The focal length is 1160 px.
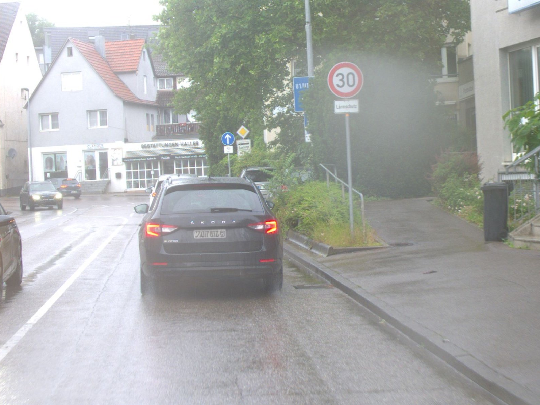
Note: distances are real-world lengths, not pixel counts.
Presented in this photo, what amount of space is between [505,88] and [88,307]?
13.1 m

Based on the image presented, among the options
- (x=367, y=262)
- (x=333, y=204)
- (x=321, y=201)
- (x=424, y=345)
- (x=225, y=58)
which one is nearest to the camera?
(x=424, y=345)

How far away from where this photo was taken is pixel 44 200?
203 ft

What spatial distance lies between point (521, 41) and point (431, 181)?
4.66 m

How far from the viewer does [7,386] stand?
8.61m

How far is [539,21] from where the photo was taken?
22594mm

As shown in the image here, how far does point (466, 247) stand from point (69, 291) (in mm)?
6399

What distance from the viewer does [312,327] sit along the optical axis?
43.4 feet

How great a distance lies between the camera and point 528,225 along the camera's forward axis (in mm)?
19121

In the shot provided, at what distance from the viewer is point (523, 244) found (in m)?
17.4

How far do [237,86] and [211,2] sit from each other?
12.6ft

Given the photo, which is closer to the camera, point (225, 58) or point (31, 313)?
point (31, 313)

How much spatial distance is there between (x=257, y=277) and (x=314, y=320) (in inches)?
53.2

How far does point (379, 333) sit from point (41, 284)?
7.26 metres

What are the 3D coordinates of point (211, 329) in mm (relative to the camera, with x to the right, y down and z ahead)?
(-584, 1258, 11513)

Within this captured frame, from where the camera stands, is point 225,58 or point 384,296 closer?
point 384,296

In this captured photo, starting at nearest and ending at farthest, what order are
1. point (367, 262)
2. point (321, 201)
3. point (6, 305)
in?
1. point (6, 305)
2. point (367, 262)
3. point (321, 201)

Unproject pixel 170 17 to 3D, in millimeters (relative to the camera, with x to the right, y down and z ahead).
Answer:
(-3407, -6284, 39487)

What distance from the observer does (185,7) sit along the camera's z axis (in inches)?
1311

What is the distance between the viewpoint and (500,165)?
24.7 meters

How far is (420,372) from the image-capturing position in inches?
355

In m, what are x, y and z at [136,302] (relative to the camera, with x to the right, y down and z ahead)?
(-1.59, 1.19, 13.85)
